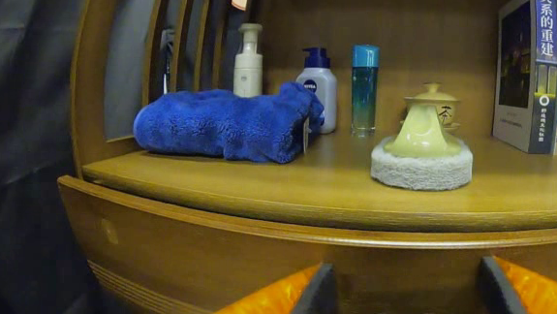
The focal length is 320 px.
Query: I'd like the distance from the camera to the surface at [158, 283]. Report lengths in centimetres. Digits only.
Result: 20.7
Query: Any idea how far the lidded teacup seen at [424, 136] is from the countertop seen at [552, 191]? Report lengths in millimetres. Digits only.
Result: 110
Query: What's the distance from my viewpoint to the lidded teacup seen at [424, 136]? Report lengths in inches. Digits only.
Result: 8.4
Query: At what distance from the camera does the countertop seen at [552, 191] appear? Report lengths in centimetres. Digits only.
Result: 16.3
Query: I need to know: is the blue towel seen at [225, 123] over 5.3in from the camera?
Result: yes
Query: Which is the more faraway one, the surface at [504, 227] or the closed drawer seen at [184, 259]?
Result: closed drawer seen at [184, 259]
